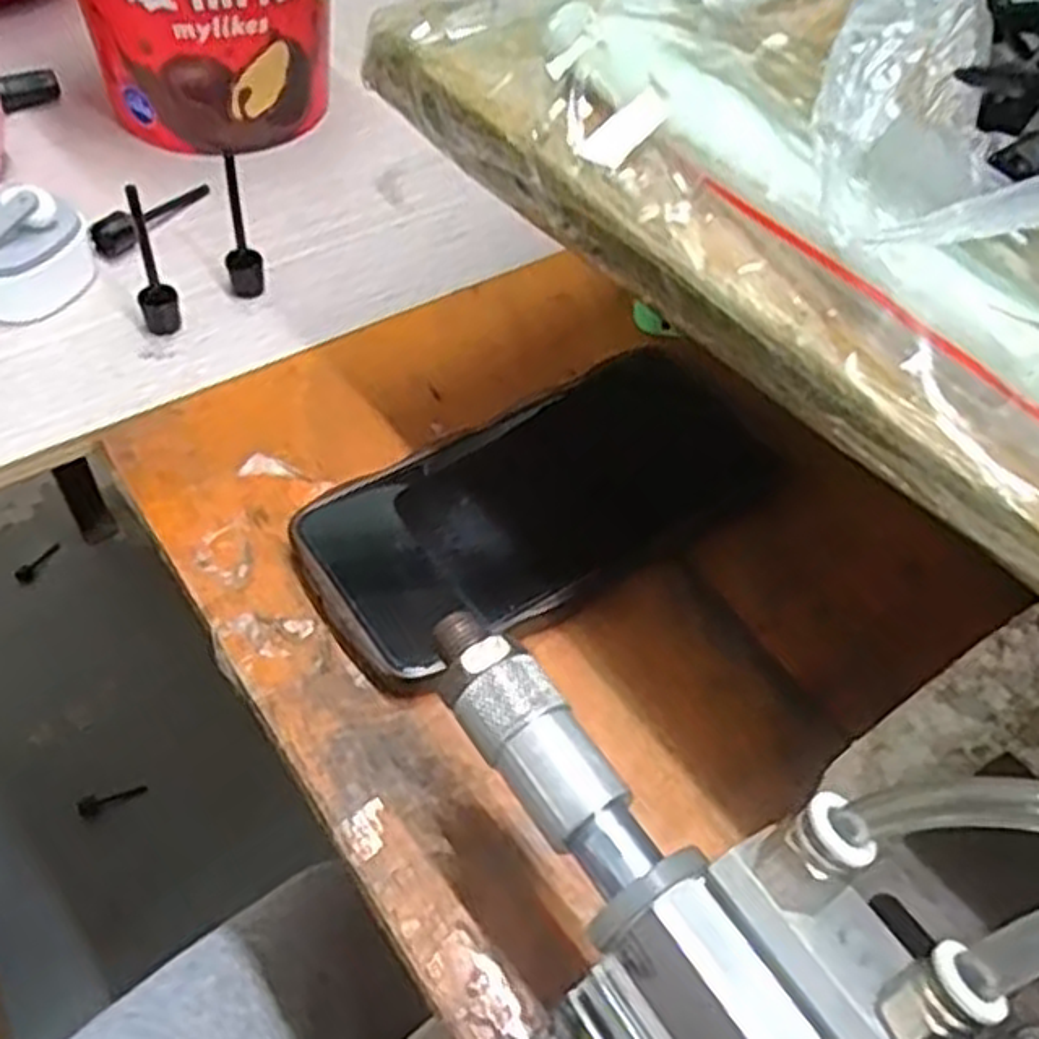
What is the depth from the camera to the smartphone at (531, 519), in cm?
35.3
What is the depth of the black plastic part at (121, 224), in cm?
45.1
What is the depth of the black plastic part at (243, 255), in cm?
41.0
